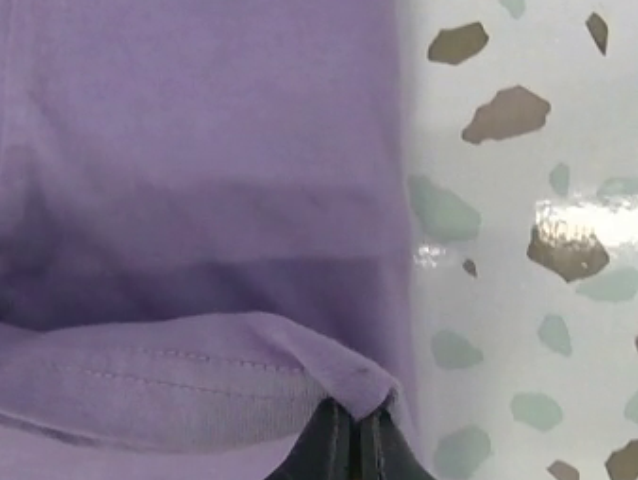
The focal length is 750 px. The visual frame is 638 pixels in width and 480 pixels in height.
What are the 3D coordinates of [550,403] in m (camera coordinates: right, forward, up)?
(0.066, 0.205, -0.046)

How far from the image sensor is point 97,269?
20.1 cm

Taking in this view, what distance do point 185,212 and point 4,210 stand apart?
0.046 metres

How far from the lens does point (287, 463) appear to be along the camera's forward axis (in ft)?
0.345

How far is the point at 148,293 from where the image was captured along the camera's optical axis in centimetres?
20.2

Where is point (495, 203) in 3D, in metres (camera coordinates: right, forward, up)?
(0.045, 0.187, 0.009)

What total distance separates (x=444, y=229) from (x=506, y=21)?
0.052m

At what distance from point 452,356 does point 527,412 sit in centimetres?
2.9

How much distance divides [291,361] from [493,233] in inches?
2.52

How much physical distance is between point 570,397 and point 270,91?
11.7cm

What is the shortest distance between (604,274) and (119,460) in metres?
0.141

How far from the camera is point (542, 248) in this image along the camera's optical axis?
0.189 metres

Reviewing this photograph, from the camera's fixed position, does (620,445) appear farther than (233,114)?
Yes

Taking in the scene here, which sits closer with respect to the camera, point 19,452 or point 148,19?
point 148,19

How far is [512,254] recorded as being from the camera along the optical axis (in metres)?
0.191

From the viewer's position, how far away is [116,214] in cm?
19.3

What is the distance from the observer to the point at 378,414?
0.131 meters

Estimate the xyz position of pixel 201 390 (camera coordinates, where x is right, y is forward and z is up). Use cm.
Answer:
(-2.8, 17.4, -3.5)

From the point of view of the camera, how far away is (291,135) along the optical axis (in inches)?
7.09

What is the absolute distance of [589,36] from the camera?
17.1 cm
